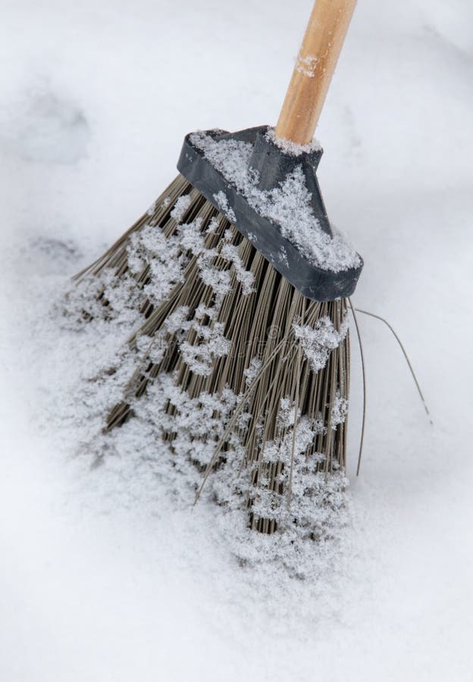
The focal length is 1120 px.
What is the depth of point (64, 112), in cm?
93.3
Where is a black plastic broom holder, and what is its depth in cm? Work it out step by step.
Location: (261, 224)
Opposite edges: (206, 132), (343, 297)
Apparent size = sqrt((343 - 206)**2 + (297 - 132)**2) = 214 px
Real size ~ 13.8 cm
Distance from the camera = focal length * real size / apparent size = 1120 * 13.8 / 214 = 72.2 cm
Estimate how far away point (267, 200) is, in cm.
72.1
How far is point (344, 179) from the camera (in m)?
0.921
